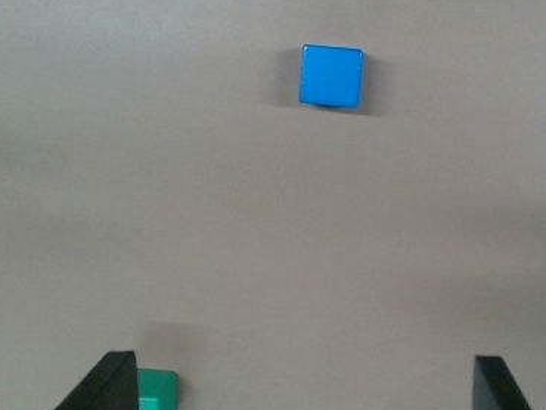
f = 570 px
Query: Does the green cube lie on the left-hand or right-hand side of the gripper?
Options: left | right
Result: left
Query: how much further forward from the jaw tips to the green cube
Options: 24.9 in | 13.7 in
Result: 13.7 in
